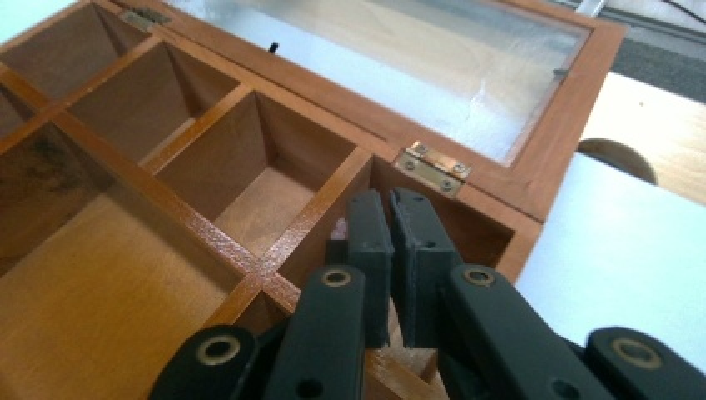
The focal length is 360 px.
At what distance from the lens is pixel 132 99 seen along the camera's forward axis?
7.17 inches

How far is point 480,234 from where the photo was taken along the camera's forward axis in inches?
5.15

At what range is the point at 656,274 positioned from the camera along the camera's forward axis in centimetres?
16.2

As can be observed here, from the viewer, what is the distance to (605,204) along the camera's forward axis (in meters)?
0.179

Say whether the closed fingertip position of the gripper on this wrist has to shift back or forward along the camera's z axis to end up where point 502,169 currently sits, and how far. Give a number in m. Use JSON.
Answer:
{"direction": "forward", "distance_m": 0.023}

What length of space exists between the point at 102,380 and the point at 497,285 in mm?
163

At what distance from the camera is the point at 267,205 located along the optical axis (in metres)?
0.184

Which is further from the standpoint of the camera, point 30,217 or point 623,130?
point 623,130

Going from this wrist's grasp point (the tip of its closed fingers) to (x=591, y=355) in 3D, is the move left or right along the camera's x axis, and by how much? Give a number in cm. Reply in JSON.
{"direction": "right", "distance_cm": 2.9}

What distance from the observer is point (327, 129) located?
144mm

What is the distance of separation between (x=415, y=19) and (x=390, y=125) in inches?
6.31

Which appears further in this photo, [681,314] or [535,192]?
[681,314]

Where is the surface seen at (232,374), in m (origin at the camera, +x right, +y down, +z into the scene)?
(-0.017, 0.025, 0.052)

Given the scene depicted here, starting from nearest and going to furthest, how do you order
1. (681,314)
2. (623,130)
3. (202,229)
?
(202,229) → (681,314) → (623,130)

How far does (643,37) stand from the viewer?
3.892 ft

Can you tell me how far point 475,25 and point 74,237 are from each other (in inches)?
10.95

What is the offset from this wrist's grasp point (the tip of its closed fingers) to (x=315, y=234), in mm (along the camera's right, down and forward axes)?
(-22, 6, 15)

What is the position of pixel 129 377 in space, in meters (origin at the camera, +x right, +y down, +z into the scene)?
(-0.092, 0.073, 0.148)

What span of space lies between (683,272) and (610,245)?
1.21 inches

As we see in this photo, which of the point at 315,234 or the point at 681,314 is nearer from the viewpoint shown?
the point at 315,234

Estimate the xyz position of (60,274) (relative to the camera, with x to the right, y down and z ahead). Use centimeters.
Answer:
(-13.8, 3.5, 17.0)

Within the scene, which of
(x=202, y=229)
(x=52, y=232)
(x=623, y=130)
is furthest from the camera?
(x=623, y=130)

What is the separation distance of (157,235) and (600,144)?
25.9cm

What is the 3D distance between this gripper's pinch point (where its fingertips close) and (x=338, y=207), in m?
0.026

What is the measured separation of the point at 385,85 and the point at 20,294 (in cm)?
21.7

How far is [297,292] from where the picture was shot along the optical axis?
0.366 ft

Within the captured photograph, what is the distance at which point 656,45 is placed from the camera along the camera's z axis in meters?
1.165
